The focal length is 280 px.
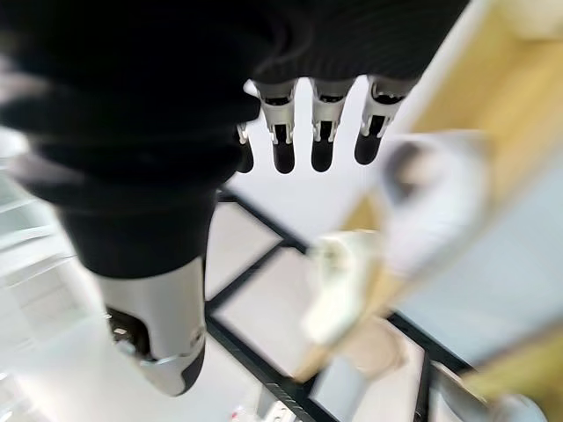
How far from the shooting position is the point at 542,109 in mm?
194

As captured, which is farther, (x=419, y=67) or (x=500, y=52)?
(x=500, y=52)

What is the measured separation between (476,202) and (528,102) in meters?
0.10

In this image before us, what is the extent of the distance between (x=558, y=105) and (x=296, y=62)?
8.79 inches

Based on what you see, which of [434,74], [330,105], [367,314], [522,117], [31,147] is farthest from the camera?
[434,74]

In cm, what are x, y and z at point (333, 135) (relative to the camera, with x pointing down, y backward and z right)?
(-4.9, -15.3, 3.6)

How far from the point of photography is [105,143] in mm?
49

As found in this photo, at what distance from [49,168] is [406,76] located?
83 millimetres

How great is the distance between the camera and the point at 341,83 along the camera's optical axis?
9.8cm

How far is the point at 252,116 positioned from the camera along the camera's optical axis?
65mm

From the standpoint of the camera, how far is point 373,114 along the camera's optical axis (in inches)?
5.57

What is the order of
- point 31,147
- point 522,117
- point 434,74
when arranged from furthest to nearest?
point 434,74, point 522,117, point 31,147

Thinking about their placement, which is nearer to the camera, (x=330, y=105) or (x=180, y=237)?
(x=180, y=237)

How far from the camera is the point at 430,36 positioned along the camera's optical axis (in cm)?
6.1

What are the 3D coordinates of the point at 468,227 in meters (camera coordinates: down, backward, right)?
(0.003, -0.227, 0.164)

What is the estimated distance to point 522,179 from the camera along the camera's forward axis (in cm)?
20.8

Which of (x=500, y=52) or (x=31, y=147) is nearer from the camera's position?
(x=31, y=147)

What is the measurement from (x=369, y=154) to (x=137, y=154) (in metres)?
0.15

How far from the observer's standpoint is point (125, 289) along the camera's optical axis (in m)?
0.06

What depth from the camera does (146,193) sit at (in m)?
0.05

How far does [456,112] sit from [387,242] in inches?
8.75

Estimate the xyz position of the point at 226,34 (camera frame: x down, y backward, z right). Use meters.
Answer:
(-0.034, -0.050, -0.008)

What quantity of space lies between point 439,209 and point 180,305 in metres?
0.24
